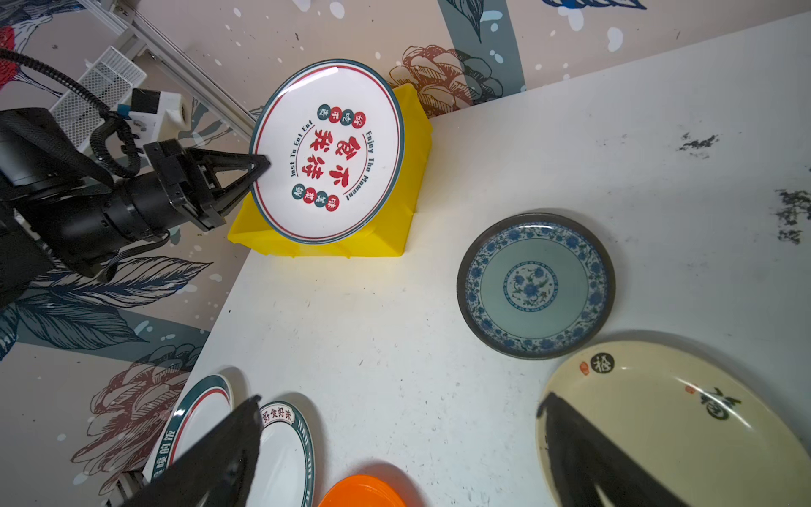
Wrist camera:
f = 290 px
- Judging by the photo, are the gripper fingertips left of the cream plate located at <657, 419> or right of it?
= left
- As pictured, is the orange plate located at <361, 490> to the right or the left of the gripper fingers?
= left
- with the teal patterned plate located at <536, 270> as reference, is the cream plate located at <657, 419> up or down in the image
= down
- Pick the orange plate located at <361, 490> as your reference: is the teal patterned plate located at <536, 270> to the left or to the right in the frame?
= right
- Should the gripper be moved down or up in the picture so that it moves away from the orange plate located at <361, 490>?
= up
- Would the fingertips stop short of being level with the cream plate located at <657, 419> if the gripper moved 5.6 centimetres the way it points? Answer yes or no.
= Yes
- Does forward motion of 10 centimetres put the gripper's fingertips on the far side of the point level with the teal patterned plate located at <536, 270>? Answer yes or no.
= No
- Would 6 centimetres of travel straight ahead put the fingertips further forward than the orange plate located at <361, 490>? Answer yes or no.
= No
